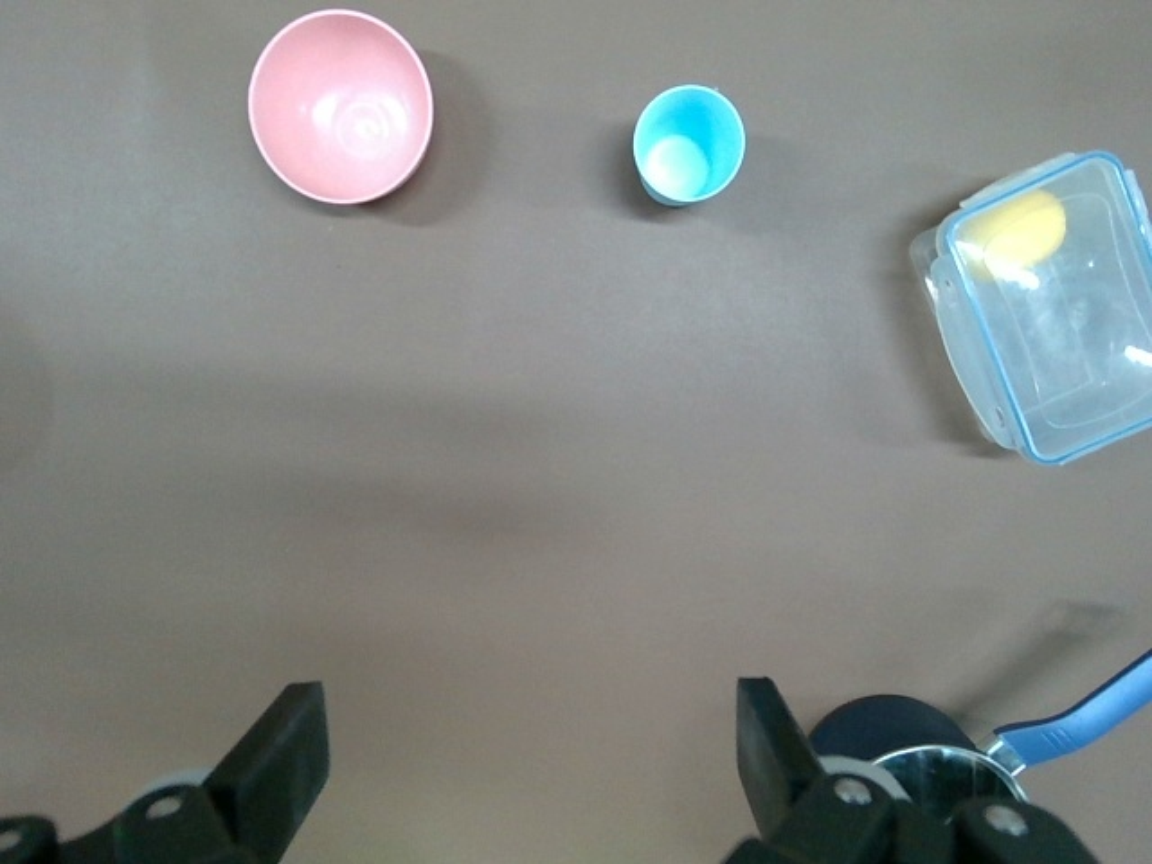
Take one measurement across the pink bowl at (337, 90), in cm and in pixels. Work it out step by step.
Actual size ≈ 13.3 cm
Opposite edges: (249, 106), (431, 106)
Size in pixels = 431 − 249 = 182 px
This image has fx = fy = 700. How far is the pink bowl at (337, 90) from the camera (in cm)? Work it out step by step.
Depth = focal length × actual size / size in pixels = 700 × 13.3 / 182 = 51.2 cm
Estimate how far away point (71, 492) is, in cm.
60.9
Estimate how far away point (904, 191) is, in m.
0.559
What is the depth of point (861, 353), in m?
0.579
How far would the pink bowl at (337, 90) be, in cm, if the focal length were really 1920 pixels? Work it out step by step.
Depth = focal length × actual size / size in pixels = 1920 × 13.3 / 182 = 140.3 cm
